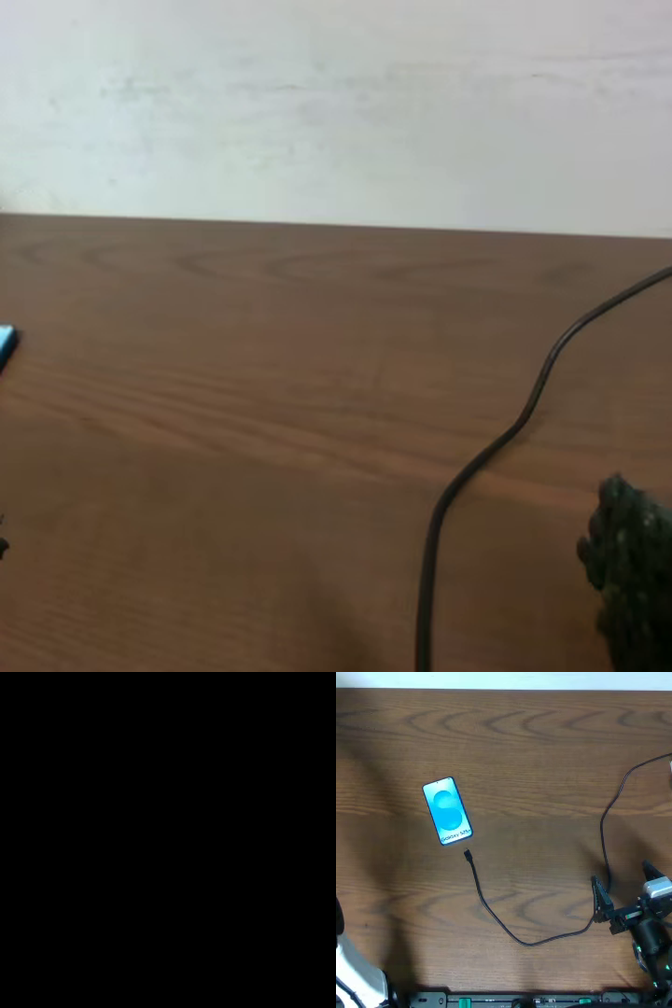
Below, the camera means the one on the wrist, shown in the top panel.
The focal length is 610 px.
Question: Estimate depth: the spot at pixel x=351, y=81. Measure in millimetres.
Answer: 558

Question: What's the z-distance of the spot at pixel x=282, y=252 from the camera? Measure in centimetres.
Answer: 58.3

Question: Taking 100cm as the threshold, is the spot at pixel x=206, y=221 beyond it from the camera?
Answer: no

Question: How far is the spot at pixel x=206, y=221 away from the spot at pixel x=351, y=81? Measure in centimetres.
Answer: 22.0

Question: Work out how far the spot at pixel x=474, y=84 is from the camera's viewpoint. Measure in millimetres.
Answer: 538

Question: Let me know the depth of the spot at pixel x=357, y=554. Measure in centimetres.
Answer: 29.1

